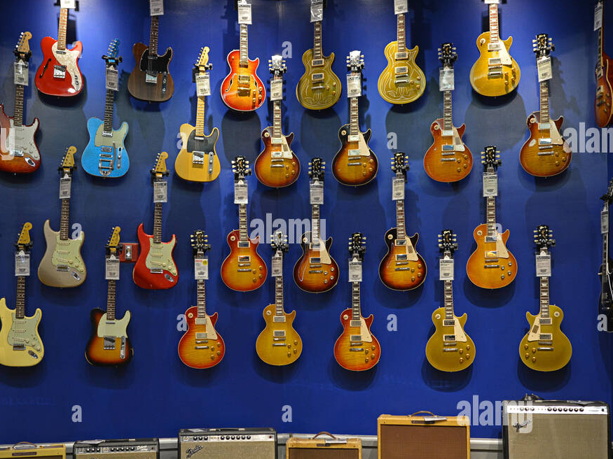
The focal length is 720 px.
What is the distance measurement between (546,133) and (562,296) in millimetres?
929

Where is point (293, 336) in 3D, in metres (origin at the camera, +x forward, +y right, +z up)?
(4.26, -0.07, -0.64)

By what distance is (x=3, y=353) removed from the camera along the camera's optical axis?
3.97 metres

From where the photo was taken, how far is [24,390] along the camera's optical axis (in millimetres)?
4041

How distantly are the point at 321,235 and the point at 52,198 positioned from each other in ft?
5.19

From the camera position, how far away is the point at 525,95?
430 cm

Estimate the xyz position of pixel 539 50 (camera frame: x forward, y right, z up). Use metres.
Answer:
(4.22, 1.32, 1.02)

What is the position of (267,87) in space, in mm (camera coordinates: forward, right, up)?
(4466, -237, 864)

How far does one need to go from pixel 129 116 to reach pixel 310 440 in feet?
7.10

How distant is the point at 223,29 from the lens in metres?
4.49

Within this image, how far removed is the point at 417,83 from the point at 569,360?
1.81 meters

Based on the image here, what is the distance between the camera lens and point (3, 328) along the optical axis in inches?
157

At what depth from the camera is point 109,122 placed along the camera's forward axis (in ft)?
13.9

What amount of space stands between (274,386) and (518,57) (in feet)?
7.94

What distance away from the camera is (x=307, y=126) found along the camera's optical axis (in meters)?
4.46

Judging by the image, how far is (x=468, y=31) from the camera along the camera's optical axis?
14.4 feet

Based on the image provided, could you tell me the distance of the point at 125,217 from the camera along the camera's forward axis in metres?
4.26

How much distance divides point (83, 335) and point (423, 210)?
6.97 ft
